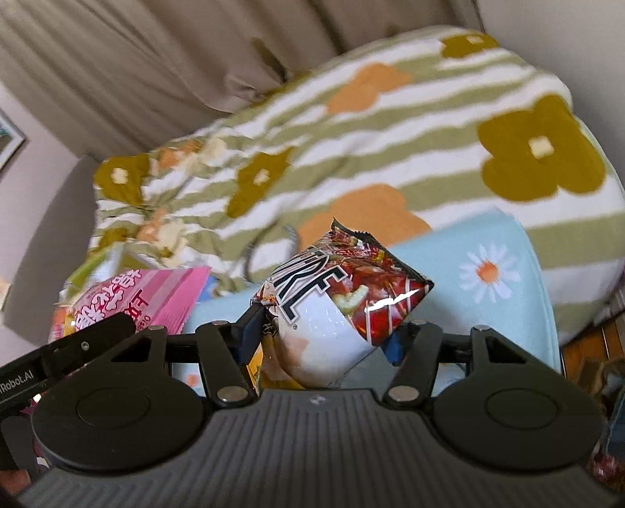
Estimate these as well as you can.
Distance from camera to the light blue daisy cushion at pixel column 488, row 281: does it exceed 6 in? Yes.
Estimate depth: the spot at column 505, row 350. Looks like 0.070 m.
